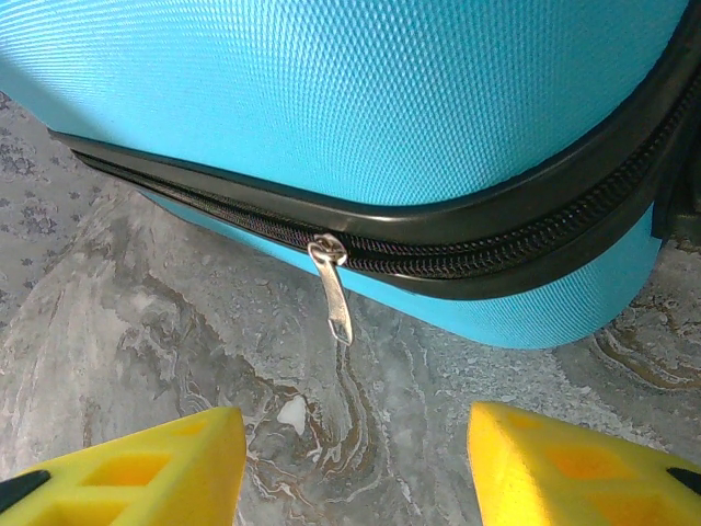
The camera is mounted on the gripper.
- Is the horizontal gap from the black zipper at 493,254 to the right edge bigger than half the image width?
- No
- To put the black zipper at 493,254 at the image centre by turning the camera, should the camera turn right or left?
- Right
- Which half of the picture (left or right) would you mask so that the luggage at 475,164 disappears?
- Right
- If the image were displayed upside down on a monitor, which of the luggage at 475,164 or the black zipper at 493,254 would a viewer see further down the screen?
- The luggage
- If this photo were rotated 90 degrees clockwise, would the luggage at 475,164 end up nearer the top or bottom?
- Bottom
